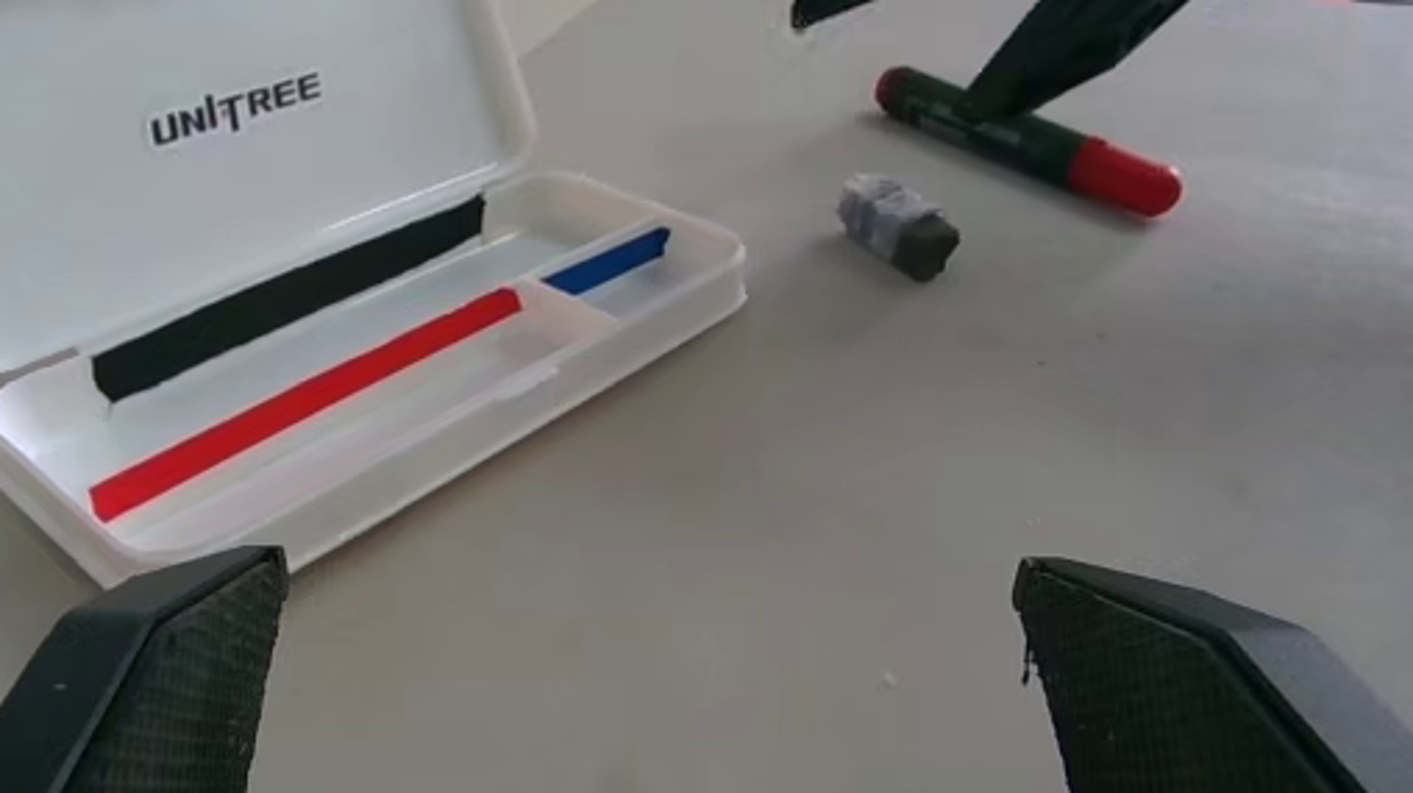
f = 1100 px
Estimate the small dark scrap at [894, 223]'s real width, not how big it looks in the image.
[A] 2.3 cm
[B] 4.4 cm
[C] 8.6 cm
[A] 2.3 cm
